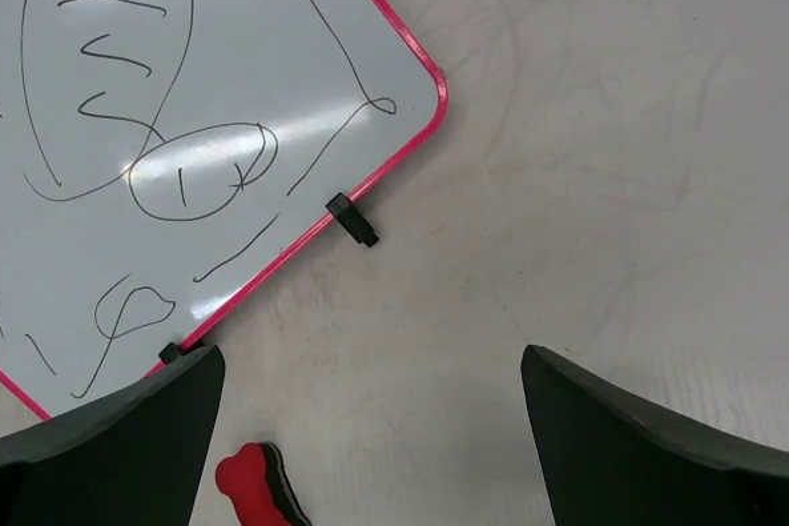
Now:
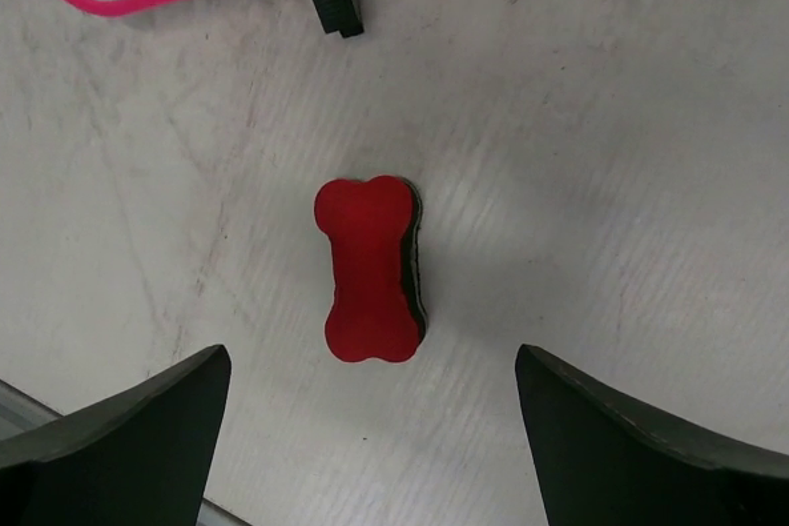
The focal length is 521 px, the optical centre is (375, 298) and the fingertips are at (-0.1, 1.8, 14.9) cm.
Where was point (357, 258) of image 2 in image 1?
[247, 501]
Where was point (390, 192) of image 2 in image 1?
[251, 453]
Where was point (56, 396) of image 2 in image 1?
out of view
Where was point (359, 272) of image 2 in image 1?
[250, 509]
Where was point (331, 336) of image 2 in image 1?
out of view
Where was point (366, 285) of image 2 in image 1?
[257, 516]
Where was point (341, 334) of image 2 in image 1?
out of view
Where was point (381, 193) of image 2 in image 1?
[247, 456]
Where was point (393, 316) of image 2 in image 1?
out of view
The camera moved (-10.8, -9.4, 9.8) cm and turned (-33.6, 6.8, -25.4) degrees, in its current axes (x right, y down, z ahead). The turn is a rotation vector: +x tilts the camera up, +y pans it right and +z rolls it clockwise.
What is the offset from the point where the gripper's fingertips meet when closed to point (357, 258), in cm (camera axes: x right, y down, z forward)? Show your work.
Match in image 1: (247, 501)
Lens distortion: small
With the camera's turn undone = (247, 501) rotated by (33.6, -6.8, 25.4) degrees = (174, 104)
Disparity in x = 174 - 357 = -183 px
Pixels from centre = 174 - 375 = -201 px
Depth = (focal length * move right - pixels from centre * move ahead) / disparity = (521 * (-10.8) - (-201) * 9.8) / (-183) = (-5626.8 - (-1969.8)) / (-183) = -3657 / (-183) = 20.0 cm
Right of the camera = (x - centre x) * depth / focal length = (357 - 375) * 20.0 / 521 = -0.7 cm
Down from the camera = (y - centre y) * depth / focal length = (258 - 298) * 20.0 / 521 = -1.5 cm
Offset = (right, down, depth) - fingertips = (-0.7, -1.5, 20.0) - (-0.1, 1.8, 14.9) = (-0.6, -3.3, 5.1) cm
Between the fingers? no
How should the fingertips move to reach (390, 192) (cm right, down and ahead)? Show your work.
Match in image 1: (251, 453)
Lens distortion: small
With the camera's turn undone = (251, 453) rotated by (33.6, -6.8, 25.4) degrees = (190, 58)
Disparity in x = 190 - 390 = -200 px
Pixels from centre = 190 - 375 = -185 px
Depth = (focal length * move right - pixels from centre * move ahead) / disparity = (521 * (-10.8) - (-185) * 9.8) / (-200) = (-5626.8 - (-1813)) / (-200) = -3813.8 / (-200) = 19.1 cm
Right of the camera = (x - centre x) * depth / focal length = (390 - 375) * 19.1 / 521 = 0.5 cm
Down from the camera = (y - centre y) * depth / focal length = (192 - 298) * 19.1 / 521 = -3.9 cm
Offset = (right, down, depth) - fingertips = (0.5, -3.9, 19.1) - (-0.1, 1.8, 14.9) = (0.6, -5.7, 4.2) cm
Between the fingers? no
